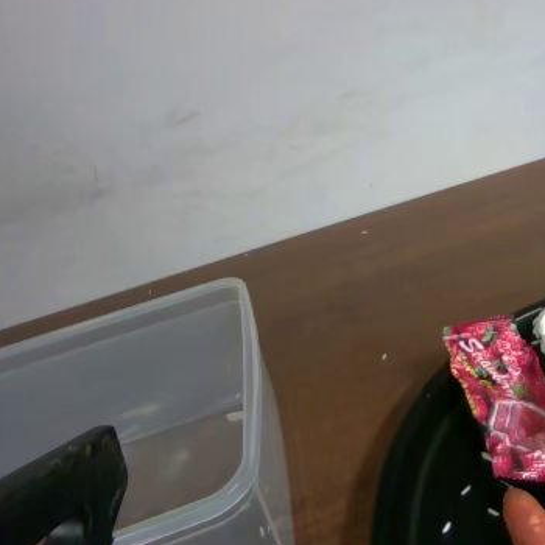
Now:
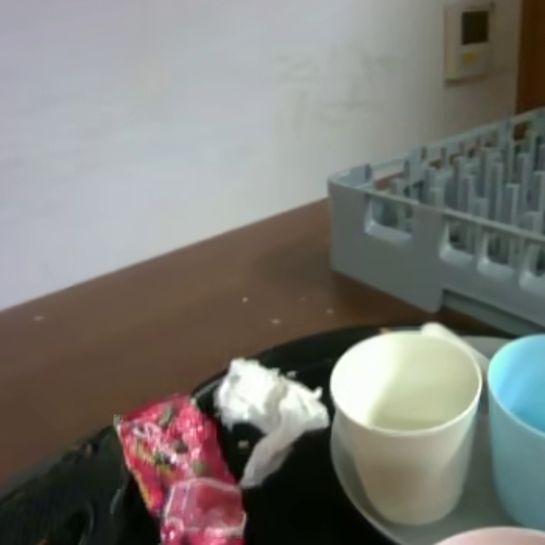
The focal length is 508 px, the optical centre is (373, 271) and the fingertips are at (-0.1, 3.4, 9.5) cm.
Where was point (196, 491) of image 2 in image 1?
[519, 412]
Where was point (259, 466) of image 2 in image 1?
out of view
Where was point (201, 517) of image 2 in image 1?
[527, 439]
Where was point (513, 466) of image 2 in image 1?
out of view
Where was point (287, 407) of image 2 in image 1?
out of view
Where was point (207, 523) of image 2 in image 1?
[536, 447]
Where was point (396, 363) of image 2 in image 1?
out of view
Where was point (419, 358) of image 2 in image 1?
out of view
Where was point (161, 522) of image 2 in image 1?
[486, 432]
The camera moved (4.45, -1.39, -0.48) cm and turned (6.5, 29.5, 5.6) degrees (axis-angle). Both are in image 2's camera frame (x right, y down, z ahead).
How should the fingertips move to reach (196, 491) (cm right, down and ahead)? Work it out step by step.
Same point in image 1: (519, 412)
Lens distortion: small
Corrected for the turn = (519, 412) rotated by (-6.5, -29.5, -5.6) degrees = (268, 472)
Disparity in x = 268 - 196 = 72 px
Pixels from centre = 268 - 373 = -105 px
Depth = (focal length * move right - pixels from centre * move ahead) / disparity = (508 * 4.45 - (-105) * (-0.48)) / 72 = (2260.6 - 50.4) / 72 = 2210.2 / 72 = 30.7 cm
Right of the camera = (x - centre x) * depth / focal length = (196 - 373) * 30.7 / 508 = -10.7 cm
Down from the camera = (y - centre y) * depth / focal length = (491 - 271) * 30.7 / 508 = 13.3 cm
From the fingertips = (right, down, depth) - fingertips = (-10.7, 13.3, 30.7) - (-0.1, 3.4, 9.5) = (-10.6, 9.9, 21.2) cm
Between the fingers? no
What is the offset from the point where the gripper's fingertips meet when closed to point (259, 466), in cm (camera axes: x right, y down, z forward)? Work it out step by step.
Same point in image 1: out of view, so can't triangulate
Depth ≈ 29.9 cm
Right of the camera = (x - centre x) * depth / focal length = (259 - 373) * 29.9 / 508 = -6.7 cm
Down from the camera = (y - centre y) * depth / focal length = (466 - 271) * 29.9 / 508 = 11.5 cm
From the fingertips = (right, down, depth) - fingertips = (-6.7, 11.5, 29.9) - (-0.1, 3.4, 9.5) = (-6.6, 8.1, 20.4) cm
Between the fingers? no
